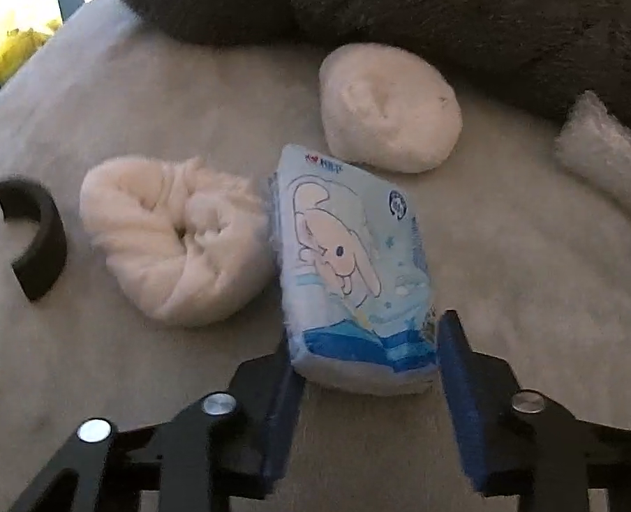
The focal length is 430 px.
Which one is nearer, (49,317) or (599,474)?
(599,474)

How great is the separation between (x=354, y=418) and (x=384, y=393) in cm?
2.0

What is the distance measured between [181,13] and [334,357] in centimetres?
20.3

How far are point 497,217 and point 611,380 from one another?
0.278 ft

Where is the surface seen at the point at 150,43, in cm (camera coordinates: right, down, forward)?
(-10.5, -12.5, 22.5)

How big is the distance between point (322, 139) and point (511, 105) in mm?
108

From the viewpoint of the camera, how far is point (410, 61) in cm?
17.5

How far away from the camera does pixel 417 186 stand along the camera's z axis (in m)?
0.179

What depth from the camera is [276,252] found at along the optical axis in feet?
0.395

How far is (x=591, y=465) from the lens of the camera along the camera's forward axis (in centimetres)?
5.9

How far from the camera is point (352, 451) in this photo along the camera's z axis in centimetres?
11.7

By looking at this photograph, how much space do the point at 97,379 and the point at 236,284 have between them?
5.9cm

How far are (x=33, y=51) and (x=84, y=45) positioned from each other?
3.229 feet

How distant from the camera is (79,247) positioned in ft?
0.486

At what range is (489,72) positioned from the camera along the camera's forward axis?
180 mm

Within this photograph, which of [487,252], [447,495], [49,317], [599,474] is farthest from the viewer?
[487,252]

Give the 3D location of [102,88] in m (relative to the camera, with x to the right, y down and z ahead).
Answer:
(-0.119, -0.086, 0.201)

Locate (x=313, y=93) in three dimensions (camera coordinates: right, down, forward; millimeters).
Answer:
(-3, -83, 209)

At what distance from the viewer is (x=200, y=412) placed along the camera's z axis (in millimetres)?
78

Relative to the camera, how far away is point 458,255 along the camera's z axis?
160 mm

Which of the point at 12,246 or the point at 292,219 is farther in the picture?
the point at 12,246

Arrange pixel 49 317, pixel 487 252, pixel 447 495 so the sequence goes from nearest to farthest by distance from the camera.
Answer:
pixel 447 495, pixel 49 317, pixel 487 252

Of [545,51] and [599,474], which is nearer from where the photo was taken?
[599,474]
